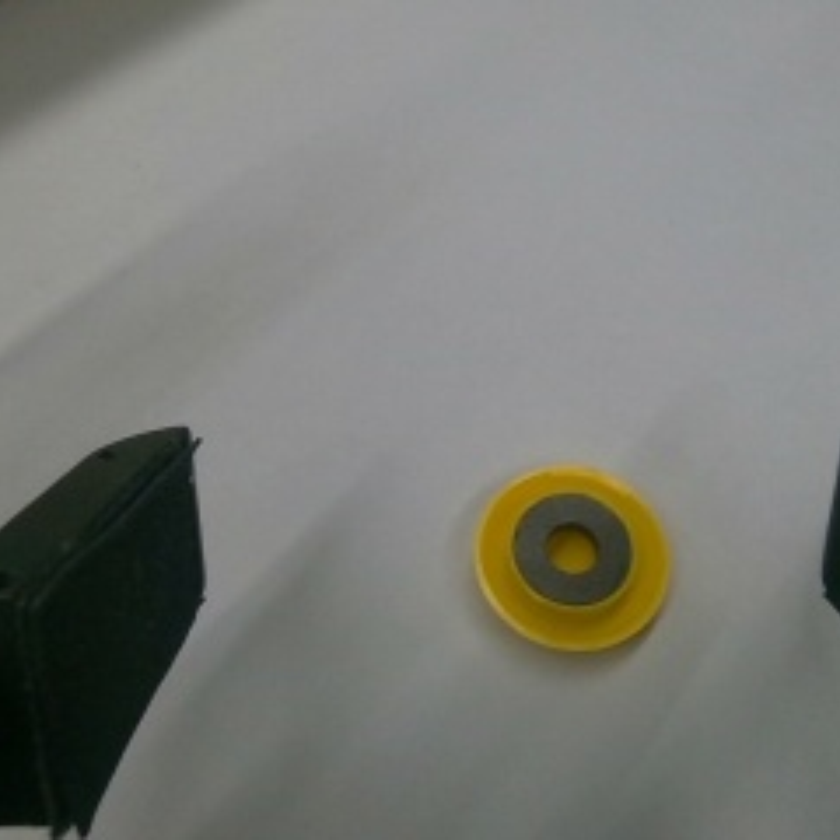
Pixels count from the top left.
How far off is the yellow disc at (568, 628) from whoever took this picture, in m? Leave out the unit.

0.110

Set the gripper width for the yellow disc at (568, 628): how wide is it, in m? Leave out the unit.

0.029

